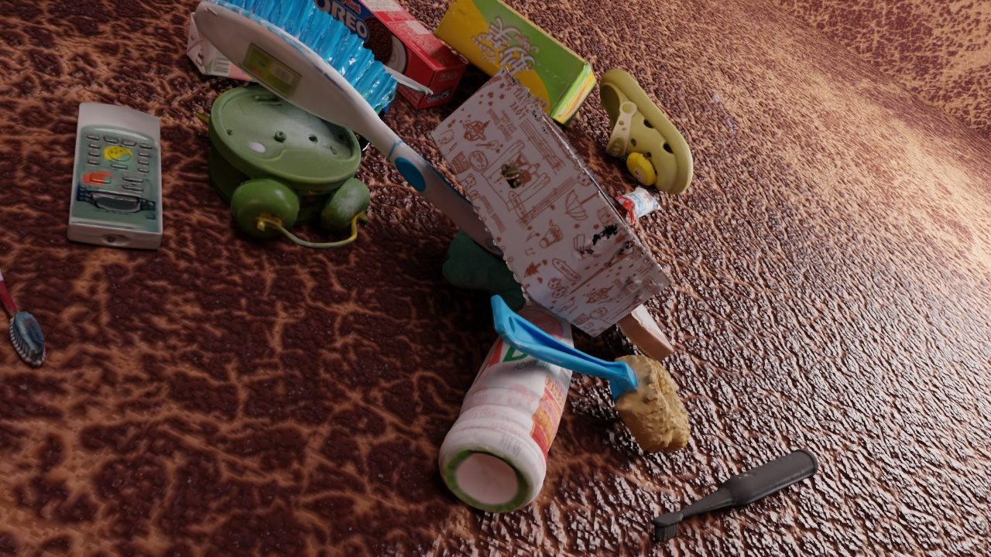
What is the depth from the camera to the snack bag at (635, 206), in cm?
83.3
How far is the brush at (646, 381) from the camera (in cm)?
50.7
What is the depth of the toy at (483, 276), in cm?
60.5
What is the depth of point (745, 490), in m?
0.559
